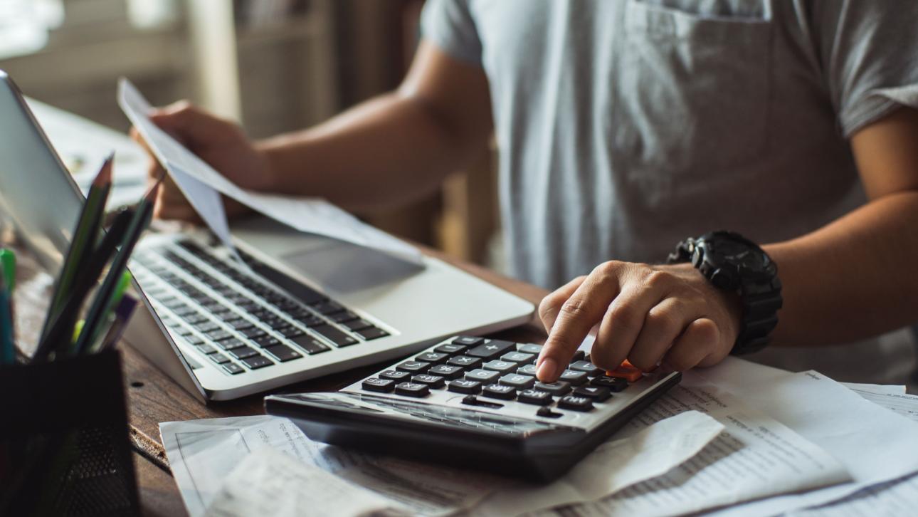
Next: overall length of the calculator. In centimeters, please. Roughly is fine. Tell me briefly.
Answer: Somewhere around 18 centimetres.
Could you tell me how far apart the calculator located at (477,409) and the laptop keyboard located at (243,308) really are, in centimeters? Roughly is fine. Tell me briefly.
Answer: roughly 20 centimetres
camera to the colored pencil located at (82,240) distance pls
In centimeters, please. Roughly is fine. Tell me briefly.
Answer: 57 centimetres from the camera.
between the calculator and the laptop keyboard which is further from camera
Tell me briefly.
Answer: The laptop keyboard.
